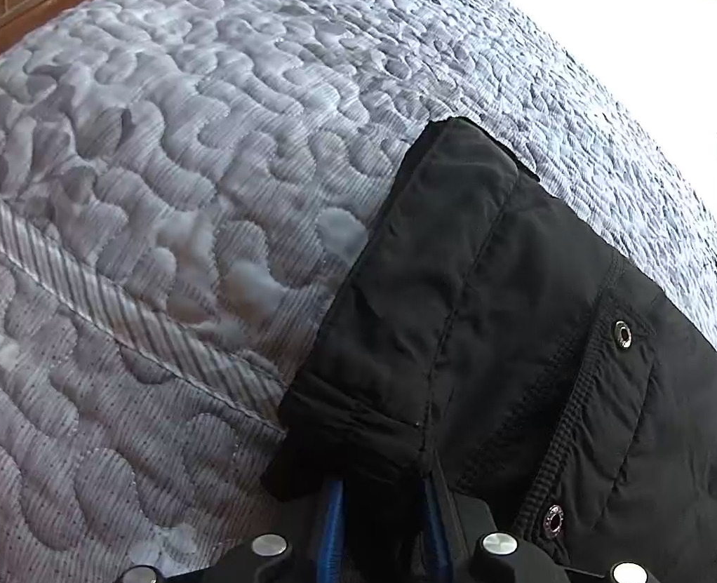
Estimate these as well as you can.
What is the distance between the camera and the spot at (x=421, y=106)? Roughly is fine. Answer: ~236mm
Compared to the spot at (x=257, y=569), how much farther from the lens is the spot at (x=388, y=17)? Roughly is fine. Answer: ~224mm
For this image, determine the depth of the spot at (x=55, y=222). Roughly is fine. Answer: ~130mm
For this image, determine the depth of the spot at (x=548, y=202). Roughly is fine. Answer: ~156mm
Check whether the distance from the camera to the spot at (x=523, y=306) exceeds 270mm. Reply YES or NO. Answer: NO
